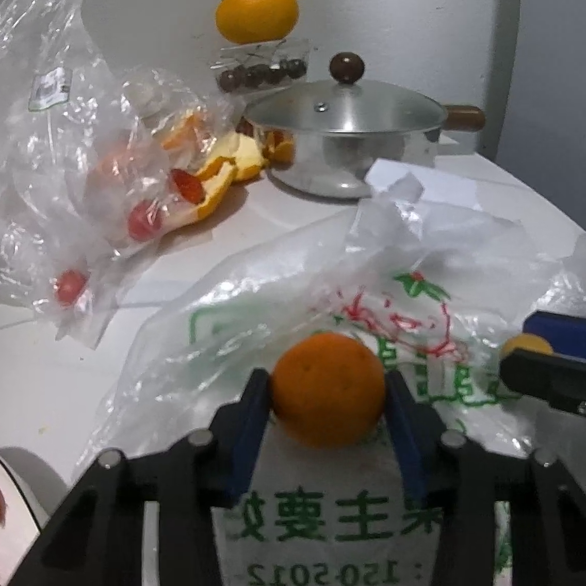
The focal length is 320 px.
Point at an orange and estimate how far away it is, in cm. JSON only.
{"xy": [328, 389], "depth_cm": 10.2}
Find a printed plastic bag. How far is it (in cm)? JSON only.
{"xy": [327, 524], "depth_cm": 10.1}
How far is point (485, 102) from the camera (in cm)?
57.2
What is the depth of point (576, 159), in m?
0.293
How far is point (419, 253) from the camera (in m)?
0.122
